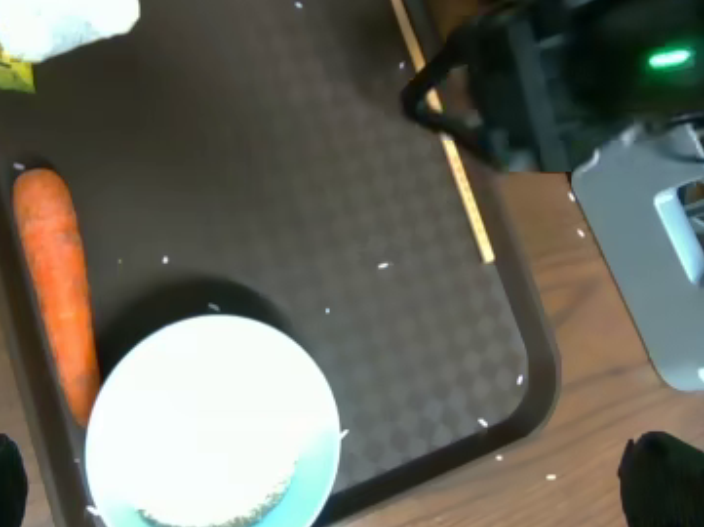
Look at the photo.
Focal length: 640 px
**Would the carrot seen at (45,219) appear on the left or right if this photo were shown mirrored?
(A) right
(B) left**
A

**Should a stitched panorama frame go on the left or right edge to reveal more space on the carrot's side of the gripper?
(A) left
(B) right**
A

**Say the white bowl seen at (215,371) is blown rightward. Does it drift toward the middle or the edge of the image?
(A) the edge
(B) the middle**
B

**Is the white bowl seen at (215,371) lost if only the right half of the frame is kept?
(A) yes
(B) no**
A

